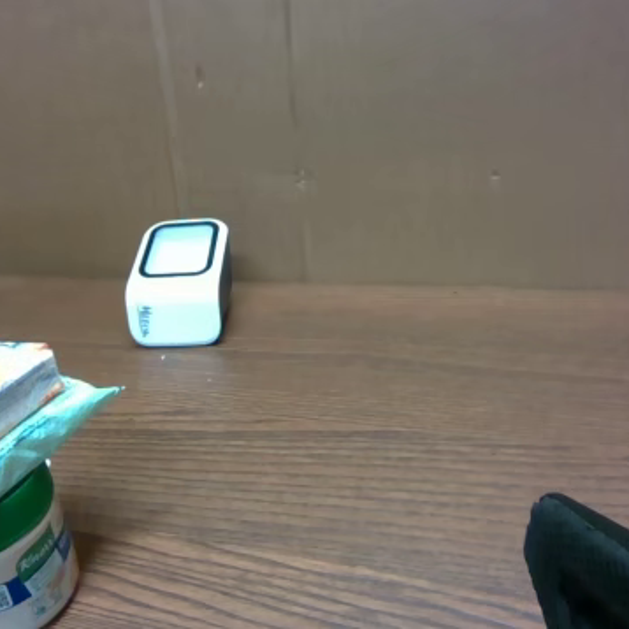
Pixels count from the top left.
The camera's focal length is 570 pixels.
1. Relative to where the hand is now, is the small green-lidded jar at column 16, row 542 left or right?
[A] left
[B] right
[A]
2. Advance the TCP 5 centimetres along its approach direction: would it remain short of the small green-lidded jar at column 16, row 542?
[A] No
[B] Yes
[B]
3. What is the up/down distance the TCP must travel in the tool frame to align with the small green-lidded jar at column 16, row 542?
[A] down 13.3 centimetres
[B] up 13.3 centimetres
[A]
